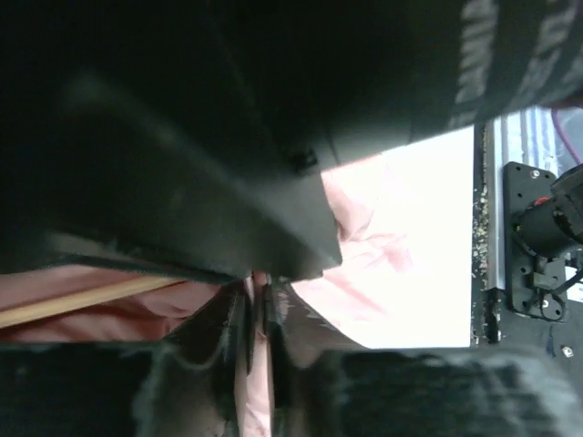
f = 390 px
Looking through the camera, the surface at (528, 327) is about 45.6 cm away.
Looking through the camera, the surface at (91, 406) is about 2.9 cm away.
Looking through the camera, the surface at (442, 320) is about 44.1 cm away.
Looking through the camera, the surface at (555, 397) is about 3.3 cm away.
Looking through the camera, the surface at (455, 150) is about 53.8 cm away.
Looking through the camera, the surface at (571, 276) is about 48.7 cm away.
